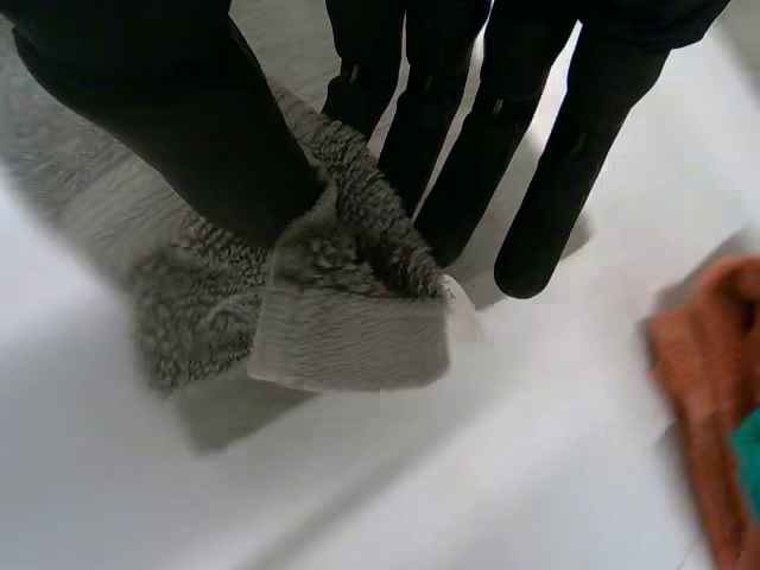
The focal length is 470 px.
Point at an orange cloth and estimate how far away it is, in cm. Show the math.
Location: (705, 341)
Opposite edges: (704, 274), (704, 525)
Apparent size = 525 − 274 = 251 px
True size ≈ 13.3 cm
Distance = focal length × true size / apparent size = 470 × 13.3 / 251 = 24.9 cm
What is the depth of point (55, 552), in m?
0.136
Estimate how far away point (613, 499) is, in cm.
22.7
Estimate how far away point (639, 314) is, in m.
0.278
